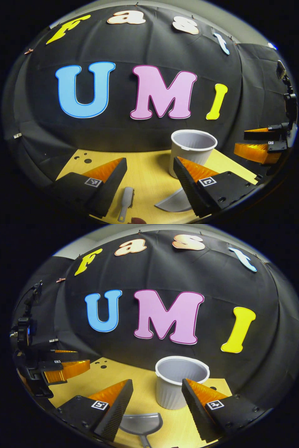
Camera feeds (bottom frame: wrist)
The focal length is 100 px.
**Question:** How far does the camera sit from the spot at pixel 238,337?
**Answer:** 0.374 m

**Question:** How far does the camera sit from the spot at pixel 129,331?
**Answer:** 0.612 m

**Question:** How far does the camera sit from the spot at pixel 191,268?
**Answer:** 0.366 m

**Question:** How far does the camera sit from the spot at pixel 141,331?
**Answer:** 0.578 m

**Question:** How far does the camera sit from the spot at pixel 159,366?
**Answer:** 0.409 m

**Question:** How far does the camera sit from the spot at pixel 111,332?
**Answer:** 0.667 m

